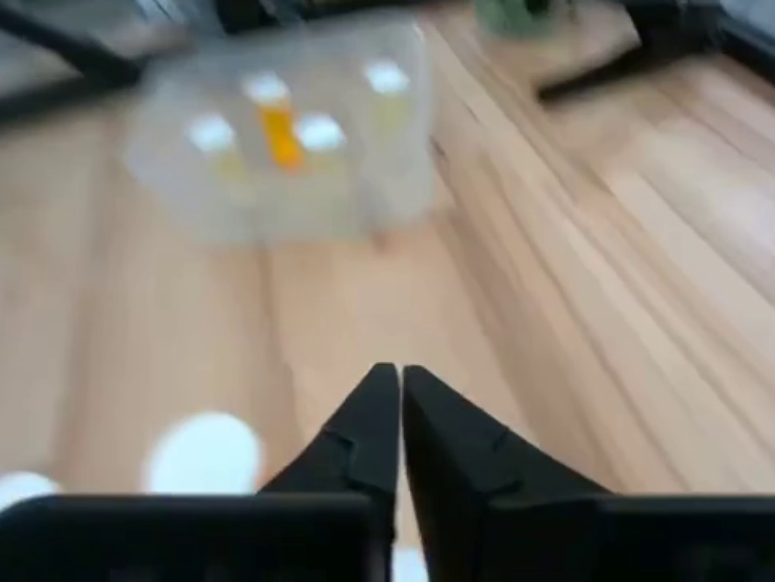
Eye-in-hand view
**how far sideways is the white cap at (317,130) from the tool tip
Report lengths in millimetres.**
35 mm left

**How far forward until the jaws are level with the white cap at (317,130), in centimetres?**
24.7 cm

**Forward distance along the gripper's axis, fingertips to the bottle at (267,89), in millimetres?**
316 mm

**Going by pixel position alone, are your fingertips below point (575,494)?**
no

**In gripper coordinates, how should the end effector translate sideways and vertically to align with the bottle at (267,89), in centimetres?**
7.6 cm left, 6.1 cm up

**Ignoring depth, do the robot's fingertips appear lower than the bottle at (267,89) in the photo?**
yes

